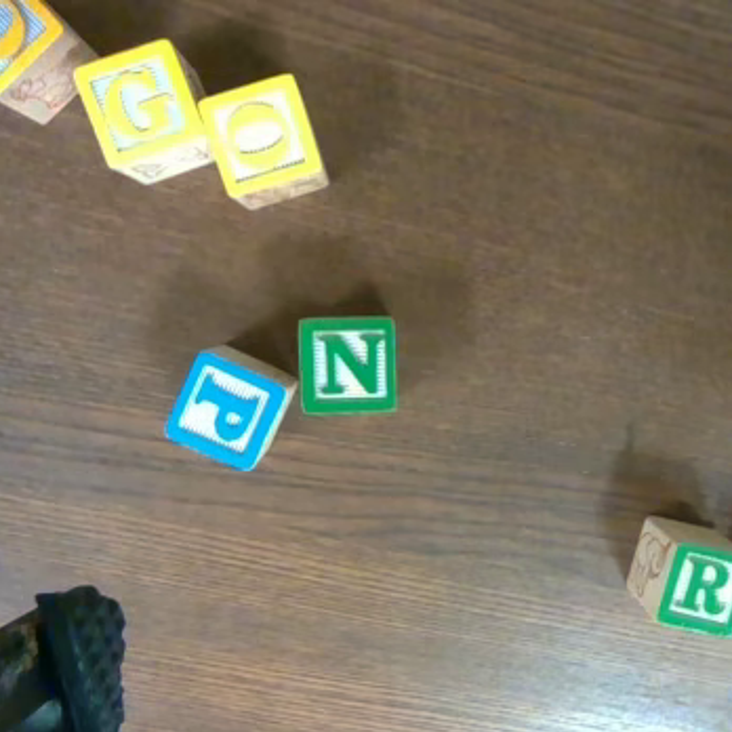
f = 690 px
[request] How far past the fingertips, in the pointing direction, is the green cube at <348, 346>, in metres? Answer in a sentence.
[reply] Counting only the direction the gripper points, the green cube at <348, 346> is ahead of the jaw tips by 0.128 m.
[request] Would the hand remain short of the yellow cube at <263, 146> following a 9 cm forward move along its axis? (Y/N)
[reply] Y
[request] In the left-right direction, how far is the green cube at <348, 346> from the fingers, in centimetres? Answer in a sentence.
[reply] In the left-right direction, the green cube at <348, 346> is displaced from the claw by 3.5 cm left.
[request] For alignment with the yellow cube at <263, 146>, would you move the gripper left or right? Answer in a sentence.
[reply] From the hand's current position, the yellow cube at <263, 146> is to the left.
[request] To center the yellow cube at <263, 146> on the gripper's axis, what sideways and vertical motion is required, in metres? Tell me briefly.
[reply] Move 0.059 m left and 0.045 m up.
